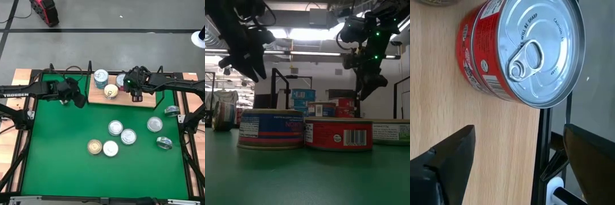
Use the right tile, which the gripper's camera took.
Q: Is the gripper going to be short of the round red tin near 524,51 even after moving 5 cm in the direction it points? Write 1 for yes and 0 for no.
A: 0
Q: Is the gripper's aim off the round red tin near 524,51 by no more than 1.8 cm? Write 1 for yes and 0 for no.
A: 0
